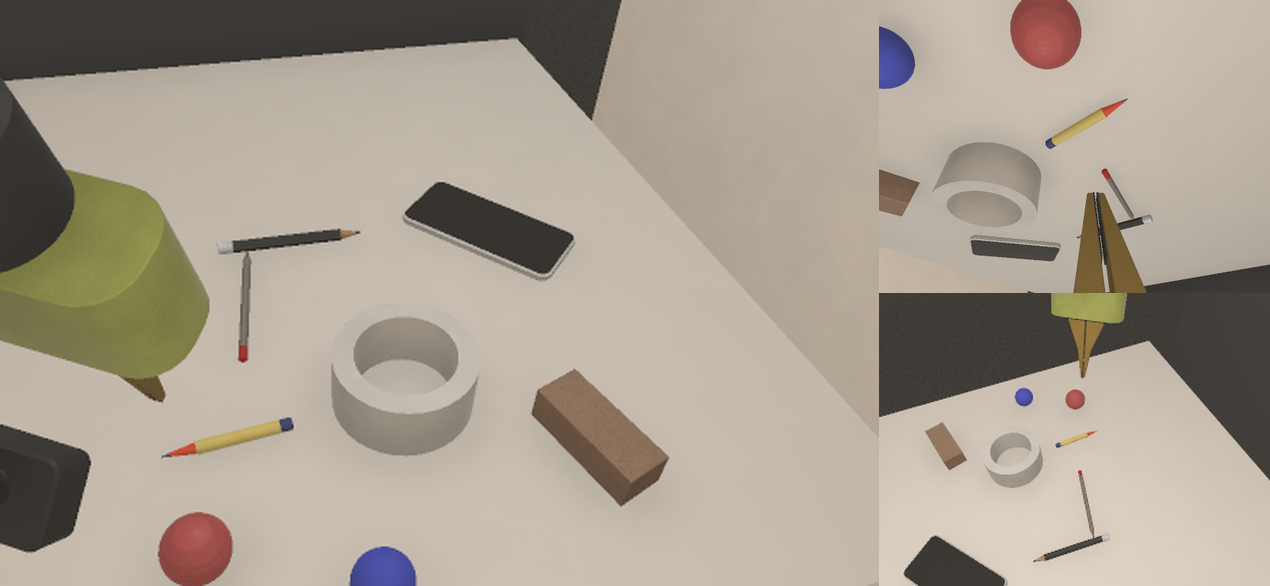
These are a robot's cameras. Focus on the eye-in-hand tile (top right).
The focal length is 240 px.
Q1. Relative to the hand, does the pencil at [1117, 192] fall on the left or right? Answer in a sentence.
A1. To center on the pencil at [1117, 192], the arm must translate right.

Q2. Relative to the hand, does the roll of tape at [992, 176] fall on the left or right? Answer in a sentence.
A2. To center on the roll of tape at [992, 176], the arm must translate left.

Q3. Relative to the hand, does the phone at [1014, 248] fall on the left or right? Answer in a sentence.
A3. To center on the phone at [1014, 248], the arm must translate left.

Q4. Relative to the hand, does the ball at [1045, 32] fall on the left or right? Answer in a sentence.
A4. To center on the ball at [1045, 32], the arm must translate left.

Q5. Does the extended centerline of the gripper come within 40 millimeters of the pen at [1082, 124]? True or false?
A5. True.

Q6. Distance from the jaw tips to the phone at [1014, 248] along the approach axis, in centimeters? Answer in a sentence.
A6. Depth-wise, along the approach, the phone at [1014, 248] lies in front of the fingers by 21.2 centimeters.

